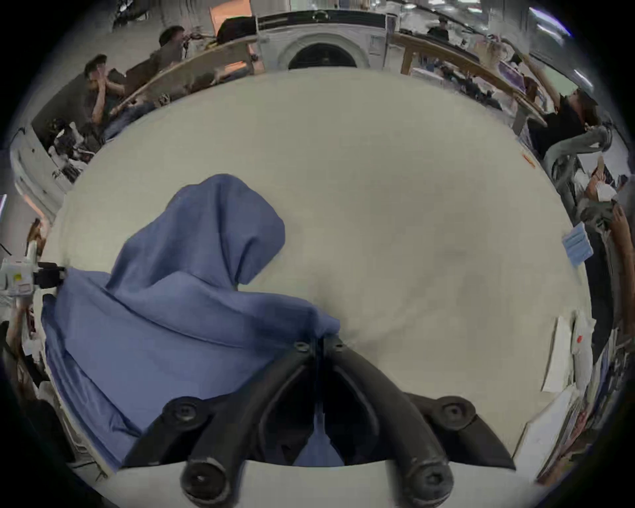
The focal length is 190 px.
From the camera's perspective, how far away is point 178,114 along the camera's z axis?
1.035 ft
